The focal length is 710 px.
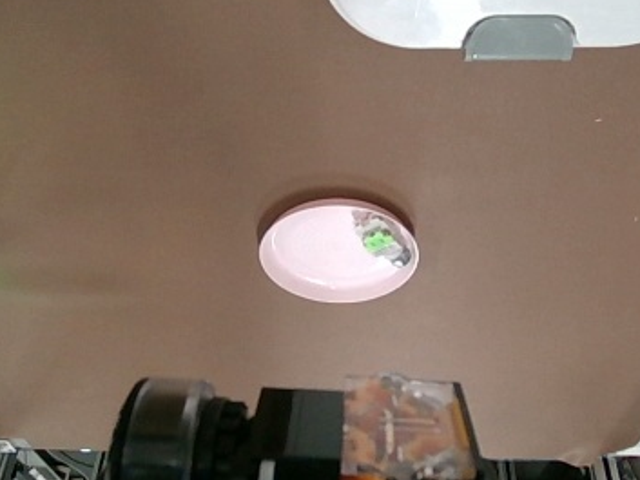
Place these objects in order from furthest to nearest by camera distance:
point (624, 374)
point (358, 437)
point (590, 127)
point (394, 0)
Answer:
point (624, 374) → point (590, 127) → point (394, 0) → point (358, 437)

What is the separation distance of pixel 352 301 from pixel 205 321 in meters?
0.22

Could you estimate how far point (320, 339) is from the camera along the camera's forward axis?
98.8 centimetres

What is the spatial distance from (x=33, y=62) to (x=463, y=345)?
2.160 ft

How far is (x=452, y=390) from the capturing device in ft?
0.48

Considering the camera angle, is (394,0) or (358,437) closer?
(358,437)

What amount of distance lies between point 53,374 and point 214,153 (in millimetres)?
574

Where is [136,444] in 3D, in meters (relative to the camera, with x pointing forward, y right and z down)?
(0.125, -0.032, 0.036)

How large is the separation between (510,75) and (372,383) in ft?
1.74

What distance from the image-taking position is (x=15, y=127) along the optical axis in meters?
0.69

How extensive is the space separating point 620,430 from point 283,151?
859mm

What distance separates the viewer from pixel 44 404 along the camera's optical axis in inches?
46.66

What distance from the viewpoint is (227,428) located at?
0.427ft

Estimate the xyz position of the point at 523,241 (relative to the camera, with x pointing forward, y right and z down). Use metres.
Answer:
(0.805, 0.235, 0.002)

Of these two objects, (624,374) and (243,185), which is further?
(624,374)

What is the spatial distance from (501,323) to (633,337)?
0.20 metres

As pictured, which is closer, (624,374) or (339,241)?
(339,241)

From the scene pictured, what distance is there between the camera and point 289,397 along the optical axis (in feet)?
0.45

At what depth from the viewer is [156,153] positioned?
0.71 meters

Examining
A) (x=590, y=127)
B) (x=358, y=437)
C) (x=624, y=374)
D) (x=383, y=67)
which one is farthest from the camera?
(x=624, y=374)

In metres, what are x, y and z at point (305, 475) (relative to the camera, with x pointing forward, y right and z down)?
(0.120, -0.002, 0.040)

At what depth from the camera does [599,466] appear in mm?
1275

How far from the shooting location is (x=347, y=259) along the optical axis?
0.83m
